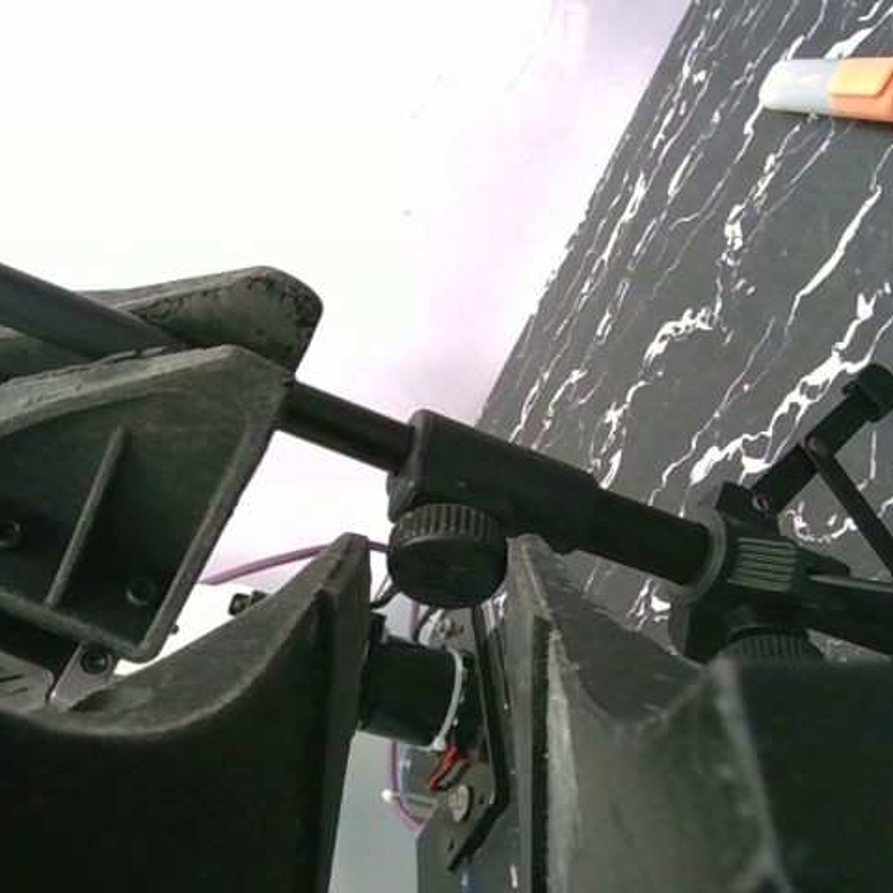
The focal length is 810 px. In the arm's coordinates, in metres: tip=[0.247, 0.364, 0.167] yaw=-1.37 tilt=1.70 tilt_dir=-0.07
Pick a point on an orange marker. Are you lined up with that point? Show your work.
Orange marker: pixel (849, 88)
Spot straight below the gripper: (433, 550)
Gap right in the picture ≈ 0.113 m
Gap up in the picture ≈ 0.232 m
Picture right, in the arm's axes = (cos(yaw), sin(yaw)) = (cos(-1.37), sin(-1.37)) = (0.199, -0.980)
Picture up, in the arm's axes = (-sin(yaw), cos(yaw)) = (0.980, 0.199)
Move = gap right · picture right + gap up · picture up = 0.113 · (0.199, -0.980) + 0.232 · (0.980, 0.199) = (0.250, -0.065) m
New position = tip + move = (0.247, 0.364) + (0.250, -0.065) = (0.497, 0.299) m
Length of the move = √(0.250² + (-0.065)²) = 0.258 m
Lined up (within 0.02 m)? 0.258 ≥ 0.02, so no
